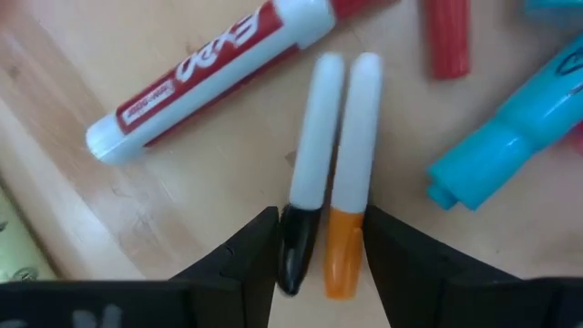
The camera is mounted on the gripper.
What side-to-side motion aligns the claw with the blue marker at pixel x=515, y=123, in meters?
right by 0.049 m
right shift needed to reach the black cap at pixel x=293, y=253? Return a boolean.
false
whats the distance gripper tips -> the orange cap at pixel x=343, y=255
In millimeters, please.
around 17 mm
